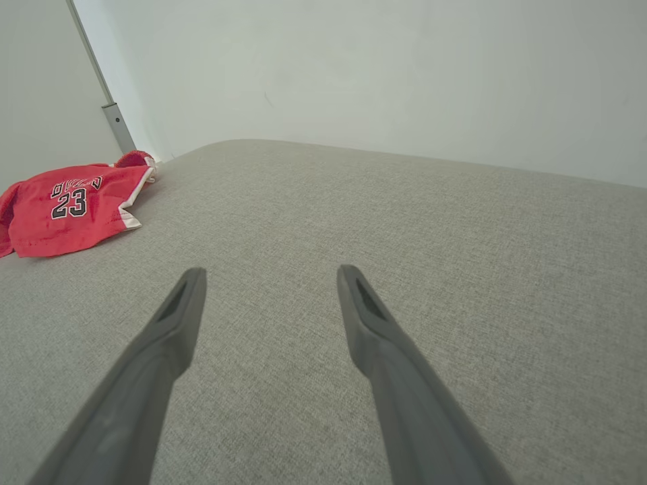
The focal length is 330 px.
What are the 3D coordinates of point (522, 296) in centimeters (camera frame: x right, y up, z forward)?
(10.5, -2.9, 18.7)

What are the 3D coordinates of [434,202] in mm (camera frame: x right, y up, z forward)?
(87, 31, 278)

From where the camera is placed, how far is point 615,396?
0.140 metres

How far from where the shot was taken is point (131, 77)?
2.920 ft

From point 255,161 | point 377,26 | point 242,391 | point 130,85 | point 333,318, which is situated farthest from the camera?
point 130,85

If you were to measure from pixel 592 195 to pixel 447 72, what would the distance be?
0.296m

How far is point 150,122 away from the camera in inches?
37.31

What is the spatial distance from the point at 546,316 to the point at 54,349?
0.991 feet

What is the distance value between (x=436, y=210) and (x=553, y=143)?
300mm

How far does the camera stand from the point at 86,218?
312 millimetres

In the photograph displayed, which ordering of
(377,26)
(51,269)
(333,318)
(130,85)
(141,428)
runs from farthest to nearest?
(130,85), (377,26), (51,269), (333,318), (141,428)

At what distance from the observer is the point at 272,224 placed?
27.4 cm

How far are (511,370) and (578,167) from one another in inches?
16.28

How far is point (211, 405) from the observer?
157mm

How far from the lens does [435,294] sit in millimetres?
194

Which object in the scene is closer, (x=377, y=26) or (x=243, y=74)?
(x=377, y=26)

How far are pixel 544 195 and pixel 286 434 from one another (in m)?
0.259

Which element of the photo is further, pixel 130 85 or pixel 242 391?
pixel 130 85

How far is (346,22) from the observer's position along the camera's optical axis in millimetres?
529

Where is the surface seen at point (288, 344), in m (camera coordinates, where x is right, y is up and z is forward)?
(-0.019, -0.056, 0.178)

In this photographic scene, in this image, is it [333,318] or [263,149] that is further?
[263,149]

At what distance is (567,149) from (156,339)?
531 millimetres

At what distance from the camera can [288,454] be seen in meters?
0.136
